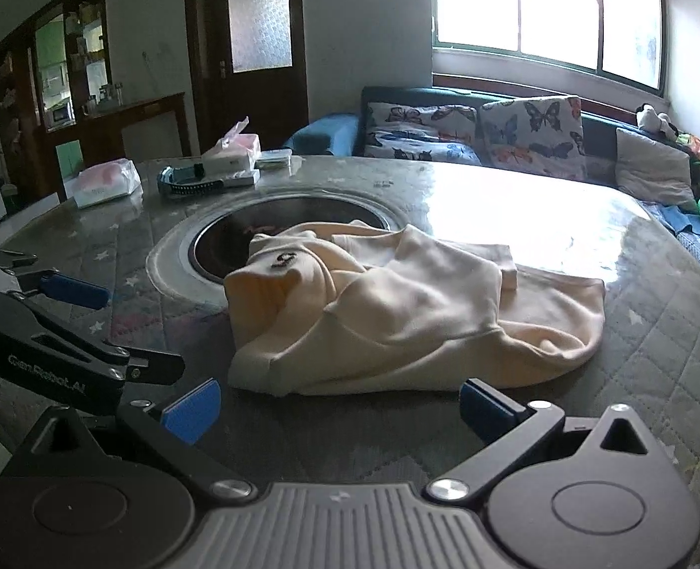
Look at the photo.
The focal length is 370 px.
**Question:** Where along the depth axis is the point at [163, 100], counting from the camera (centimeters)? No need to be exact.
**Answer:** approximately 213 centimeters

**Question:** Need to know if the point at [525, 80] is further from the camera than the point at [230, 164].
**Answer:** yep

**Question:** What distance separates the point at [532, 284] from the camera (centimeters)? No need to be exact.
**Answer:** approximately 33 centimeters

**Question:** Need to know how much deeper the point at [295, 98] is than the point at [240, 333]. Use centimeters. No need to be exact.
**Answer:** approximately 207 centimeters

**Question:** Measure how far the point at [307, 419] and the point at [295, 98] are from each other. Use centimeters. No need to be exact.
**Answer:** approximately 253 centimeters

